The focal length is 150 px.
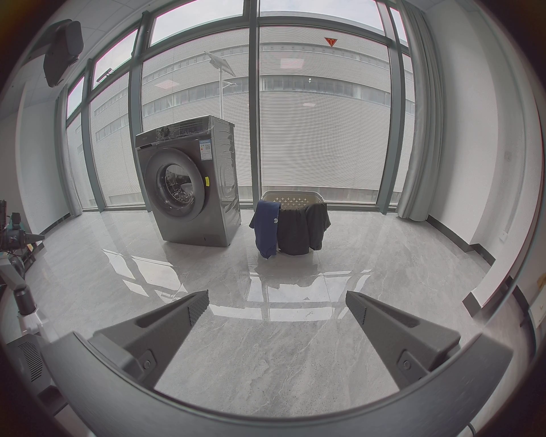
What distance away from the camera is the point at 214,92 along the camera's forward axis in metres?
1.13

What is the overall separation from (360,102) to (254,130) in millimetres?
1123

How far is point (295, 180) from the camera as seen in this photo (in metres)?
1.56

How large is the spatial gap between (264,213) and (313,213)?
0.27 meters

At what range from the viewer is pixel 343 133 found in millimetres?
1307

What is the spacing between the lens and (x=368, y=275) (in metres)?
0.76

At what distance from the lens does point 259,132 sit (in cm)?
130.9

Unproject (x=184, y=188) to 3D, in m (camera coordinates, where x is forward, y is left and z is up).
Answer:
(0.907, 0.598, 0.203)

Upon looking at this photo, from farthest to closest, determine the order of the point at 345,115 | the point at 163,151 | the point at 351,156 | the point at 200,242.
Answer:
the point at 351,156, the point at 345,115, the point at 200,242, the point at 163,151

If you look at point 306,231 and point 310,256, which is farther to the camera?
point 310,256

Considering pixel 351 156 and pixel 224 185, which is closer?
pixel 224 185

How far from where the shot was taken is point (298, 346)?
458mm

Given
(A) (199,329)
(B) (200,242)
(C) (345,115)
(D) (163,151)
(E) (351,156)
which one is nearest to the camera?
(A) (199,329)

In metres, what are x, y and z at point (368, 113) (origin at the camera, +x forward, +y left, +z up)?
(1.180, -0.992, 1.087)

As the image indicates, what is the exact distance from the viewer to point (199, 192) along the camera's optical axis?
0.78 metres

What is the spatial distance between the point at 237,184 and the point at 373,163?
4.886ft

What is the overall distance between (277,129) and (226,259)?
1.27 m

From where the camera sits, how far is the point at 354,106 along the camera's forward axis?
1.17m

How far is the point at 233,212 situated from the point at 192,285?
59.1cm

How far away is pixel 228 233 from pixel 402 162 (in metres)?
1.97

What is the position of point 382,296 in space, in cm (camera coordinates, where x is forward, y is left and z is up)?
(61.2, -57.4, -41.3)

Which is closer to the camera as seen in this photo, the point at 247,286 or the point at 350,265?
the point at 247,286

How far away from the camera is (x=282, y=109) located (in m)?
1.24
